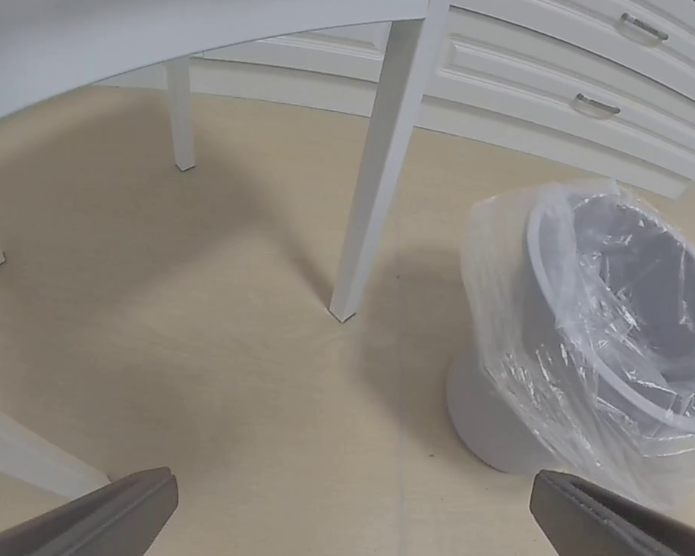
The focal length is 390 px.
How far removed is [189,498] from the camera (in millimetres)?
330

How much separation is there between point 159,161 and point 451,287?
0.517m

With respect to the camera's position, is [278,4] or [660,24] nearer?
[278,4]

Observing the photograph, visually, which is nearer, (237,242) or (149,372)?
(149,372)

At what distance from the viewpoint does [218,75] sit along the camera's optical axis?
732 millimetres

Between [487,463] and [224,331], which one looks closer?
[487,463]

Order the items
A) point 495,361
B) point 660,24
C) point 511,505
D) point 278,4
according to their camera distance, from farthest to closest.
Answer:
1. point 660,24
2. point 511,505
3. point 495,361
4. point 278,4

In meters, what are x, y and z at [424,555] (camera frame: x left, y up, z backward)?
(-0.075, -0.270, -0.328)

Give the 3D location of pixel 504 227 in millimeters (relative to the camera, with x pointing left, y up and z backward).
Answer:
(-116, 38, -279)

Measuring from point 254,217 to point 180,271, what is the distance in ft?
0.455

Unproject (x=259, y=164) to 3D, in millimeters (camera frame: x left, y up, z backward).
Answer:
(149, 194, -647)

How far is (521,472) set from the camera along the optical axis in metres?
0.376

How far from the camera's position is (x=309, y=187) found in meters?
0.628

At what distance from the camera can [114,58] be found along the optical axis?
10.8 cm

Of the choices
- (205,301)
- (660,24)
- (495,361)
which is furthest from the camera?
(660,24)

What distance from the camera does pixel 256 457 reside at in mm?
366

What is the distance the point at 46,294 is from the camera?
43.0cm

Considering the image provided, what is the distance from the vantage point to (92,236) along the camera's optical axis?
19.56 inches

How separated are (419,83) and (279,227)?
0.349m

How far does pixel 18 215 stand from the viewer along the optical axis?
49.8cm

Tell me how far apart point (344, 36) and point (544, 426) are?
0.710m

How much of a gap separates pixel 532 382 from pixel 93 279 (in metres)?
0.505

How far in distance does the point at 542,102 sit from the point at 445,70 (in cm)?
21.5
